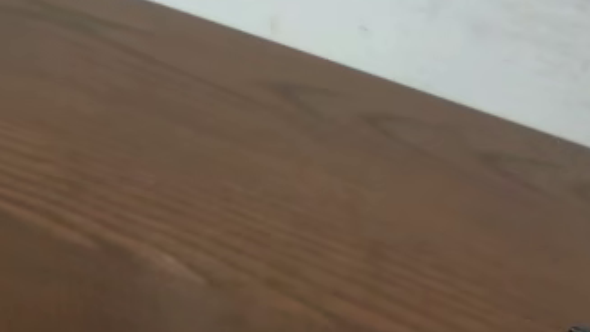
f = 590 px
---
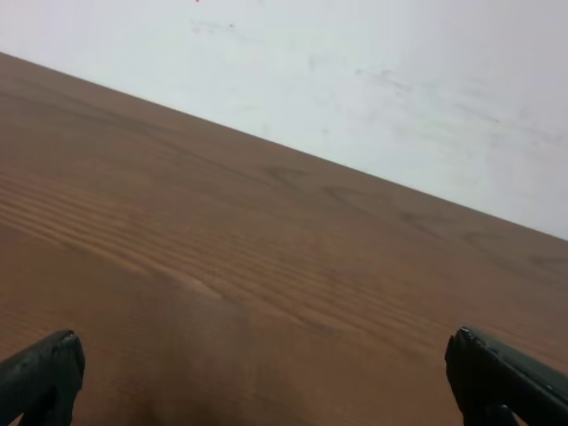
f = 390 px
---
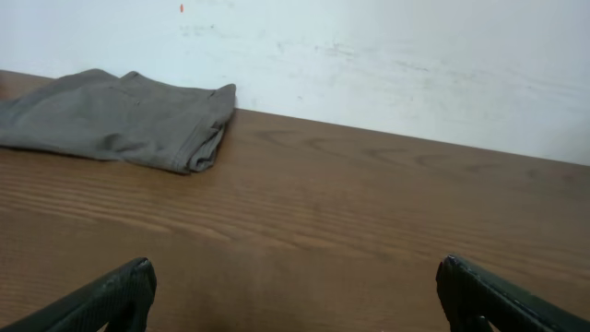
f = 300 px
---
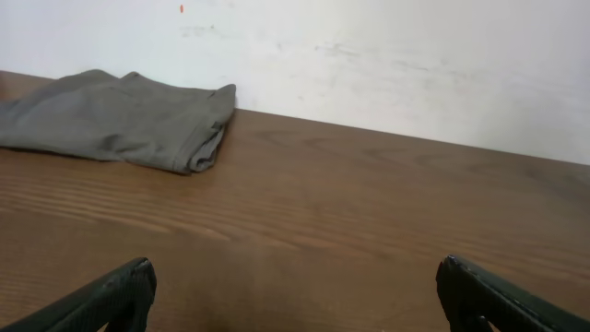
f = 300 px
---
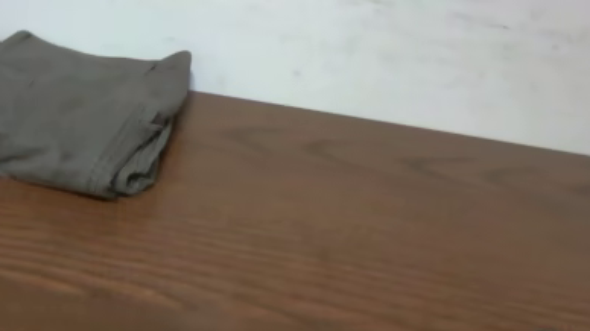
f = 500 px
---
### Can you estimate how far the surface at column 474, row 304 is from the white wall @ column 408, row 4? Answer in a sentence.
The distance is about 34.2 cm.

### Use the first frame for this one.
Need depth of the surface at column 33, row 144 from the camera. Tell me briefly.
Roughly 36.8 cm.

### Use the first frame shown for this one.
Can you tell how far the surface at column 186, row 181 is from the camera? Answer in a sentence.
The depth is 38.5 cm.

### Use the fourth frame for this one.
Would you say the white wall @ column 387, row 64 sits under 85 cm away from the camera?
Yes.

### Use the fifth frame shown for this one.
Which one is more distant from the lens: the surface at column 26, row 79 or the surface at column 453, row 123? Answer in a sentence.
My answer is the surface at column 453, row 123.

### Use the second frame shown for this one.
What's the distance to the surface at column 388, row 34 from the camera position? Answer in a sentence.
I'd say 51.4 cm.

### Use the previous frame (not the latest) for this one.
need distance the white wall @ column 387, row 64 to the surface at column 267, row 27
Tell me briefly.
roughly 22.9 cm

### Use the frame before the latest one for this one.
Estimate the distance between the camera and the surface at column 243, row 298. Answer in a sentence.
That's 26.4 cm.

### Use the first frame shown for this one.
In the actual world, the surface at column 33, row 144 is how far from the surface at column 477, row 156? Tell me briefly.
Best guess: 37.1 cm.

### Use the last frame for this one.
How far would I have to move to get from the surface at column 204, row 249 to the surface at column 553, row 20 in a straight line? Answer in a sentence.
They're about 46.8 cm apart.

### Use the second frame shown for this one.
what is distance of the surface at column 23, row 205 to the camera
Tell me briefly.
Roughly 33.3 cm from the viewpoint.

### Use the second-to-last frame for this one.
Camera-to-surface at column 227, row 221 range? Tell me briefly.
Close to 33.9 cm.

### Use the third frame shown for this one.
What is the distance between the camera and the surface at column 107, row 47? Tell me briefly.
About 54.5 cm from the camera.

